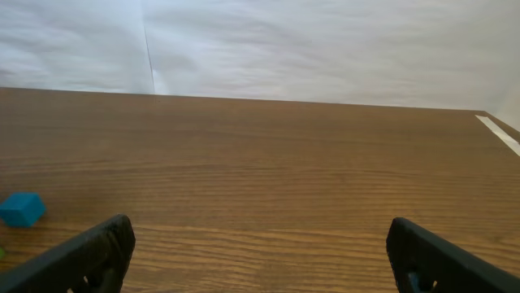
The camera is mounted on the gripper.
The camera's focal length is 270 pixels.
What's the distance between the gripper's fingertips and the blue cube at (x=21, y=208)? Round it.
32 cm
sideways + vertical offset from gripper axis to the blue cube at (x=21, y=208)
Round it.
left by 26 cm, down by 12 cm
